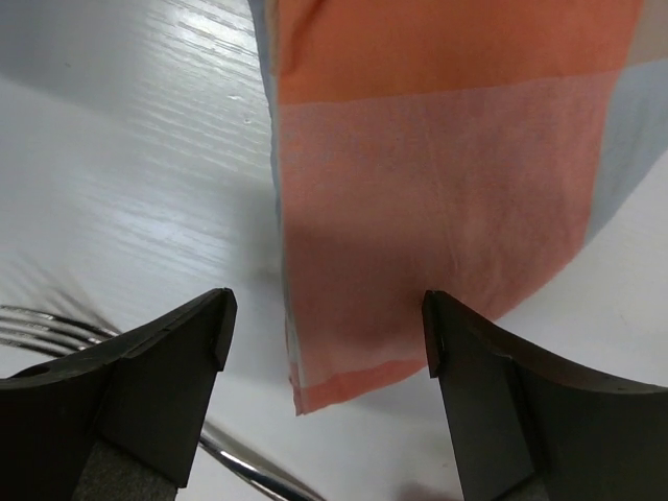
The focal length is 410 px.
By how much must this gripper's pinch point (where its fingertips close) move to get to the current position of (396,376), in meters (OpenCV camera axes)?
(0.028, 0.035, 0.021)

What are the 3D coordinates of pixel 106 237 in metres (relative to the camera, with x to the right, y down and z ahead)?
(-0.093, -0.004, 0.160)

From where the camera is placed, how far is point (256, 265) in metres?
0.165

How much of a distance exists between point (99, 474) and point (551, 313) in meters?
0.168

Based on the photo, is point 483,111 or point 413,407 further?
point 413,407

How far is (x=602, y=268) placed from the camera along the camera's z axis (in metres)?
0.165

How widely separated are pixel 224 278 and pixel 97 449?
0.097 m

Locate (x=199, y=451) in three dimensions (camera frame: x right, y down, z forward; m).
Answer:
(-0.072, 0.103, 0.204)

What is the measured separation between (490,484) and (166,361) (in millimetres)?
80

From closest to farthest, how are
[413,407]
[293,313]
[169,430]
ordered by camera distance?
[169,430], [293,313], [413,407]

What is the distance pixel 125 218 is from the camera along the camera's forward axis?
0.516 ft

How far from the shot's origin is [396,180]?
0.138m

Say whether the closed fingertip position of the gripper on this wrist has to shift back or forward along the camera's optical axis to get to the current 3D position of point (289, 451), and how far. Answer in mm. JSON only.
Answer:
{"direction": "forward", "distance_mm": 56}

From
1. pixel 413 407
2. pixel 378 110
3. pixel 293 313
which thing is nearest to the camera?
pixel 378 110

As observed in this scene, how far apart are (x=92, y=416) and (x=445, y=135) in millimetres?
120

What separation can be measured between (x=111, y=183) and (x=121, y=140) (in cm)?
1.7

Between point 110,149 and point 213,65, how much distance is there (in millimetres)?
49

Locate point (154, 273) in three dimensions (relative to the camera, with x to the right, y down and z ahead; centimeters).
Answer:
(-7.7, 1.1, 16.6)

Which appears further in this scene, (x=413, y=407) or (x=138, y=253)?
(x=413, y=407)

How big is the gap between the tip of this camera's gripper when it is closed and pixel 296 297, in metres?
0.012

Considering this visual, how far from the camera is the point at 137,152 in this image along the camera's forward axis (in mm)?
148

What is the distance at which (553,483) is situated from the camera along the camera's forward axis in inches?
2.60

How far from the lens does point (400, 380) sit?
0.569 ft

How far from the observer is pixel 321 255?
147 millimetres

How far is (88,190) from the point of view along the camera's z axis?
0.153m

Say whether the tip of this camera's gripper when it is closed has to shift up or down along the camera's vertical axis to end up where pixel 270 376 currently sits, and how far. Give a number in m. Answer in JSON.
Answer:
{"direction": "down", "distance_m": 0.040}

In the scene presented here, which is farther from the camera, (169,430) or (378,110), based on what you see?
(378,110)
